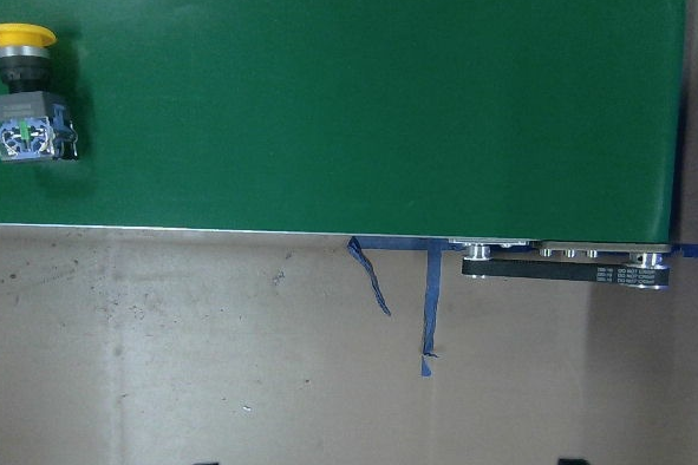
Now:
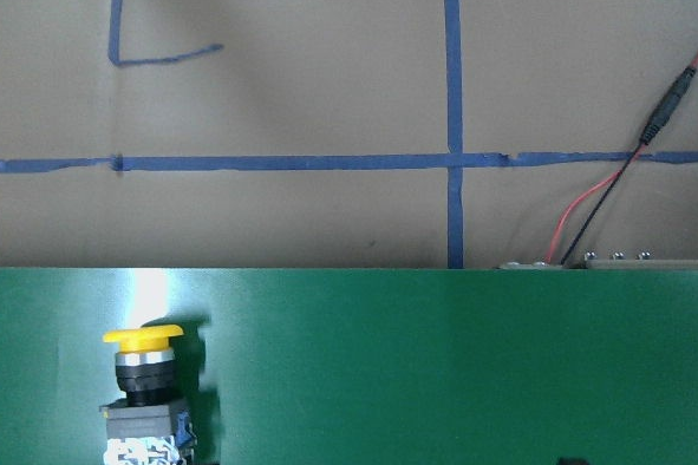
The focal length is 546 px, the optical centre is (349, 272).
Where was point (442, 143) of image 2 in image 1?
out of view
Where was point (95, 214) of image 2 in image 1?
out of view
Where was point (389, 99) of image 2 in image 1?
out of view
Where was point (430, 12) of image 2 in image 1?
out of view
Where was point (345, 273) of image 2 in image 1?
out of view
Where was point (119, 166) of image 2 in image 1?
out of view
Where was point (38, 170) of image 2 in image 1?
out of view
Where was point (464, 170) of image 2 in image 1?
out of view
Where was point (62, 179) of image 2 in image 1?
out of view
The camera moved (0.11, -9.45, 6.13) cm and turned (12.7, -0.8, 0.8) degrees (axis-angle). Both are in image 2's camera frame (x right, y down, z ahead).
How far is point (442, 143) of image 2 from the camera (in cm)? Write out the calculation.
Match in image 1: out of view, so can't triangulate
Depth by eye ~ 37.2 cm
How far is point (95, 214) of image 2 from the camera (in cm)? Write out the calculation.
Match in image 1: out of view, so can't triangulate
Depth by eye ~ 38.5 cm
